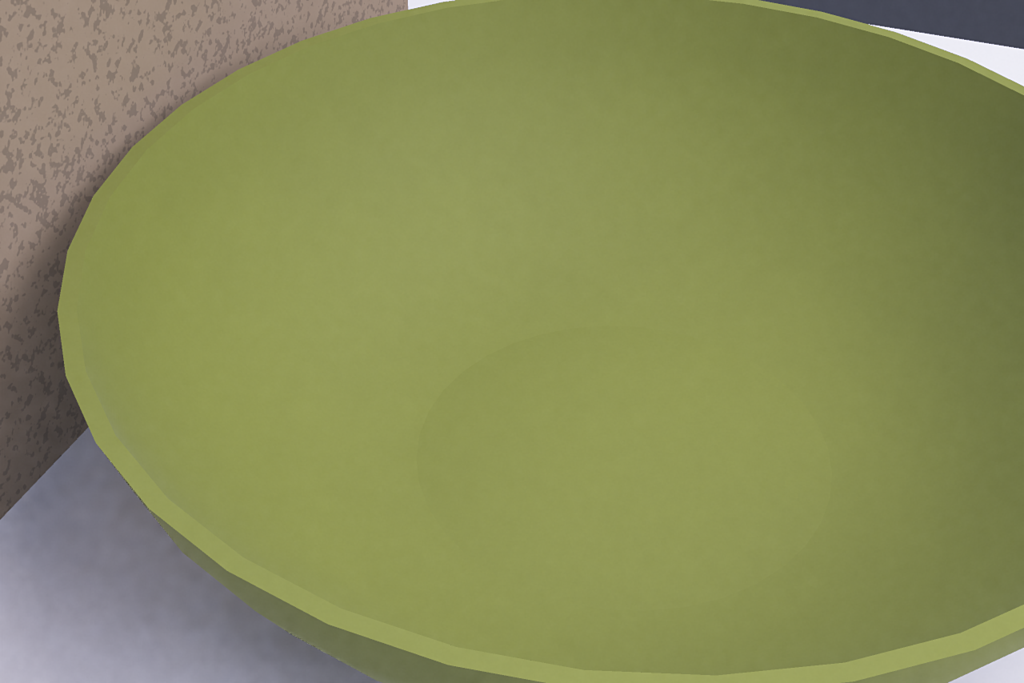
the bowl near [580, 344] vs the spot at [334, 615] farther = the bowl near [580, 344]
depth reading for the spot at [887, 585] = 26.1 cm
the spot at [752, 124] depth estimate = 33.5 cm
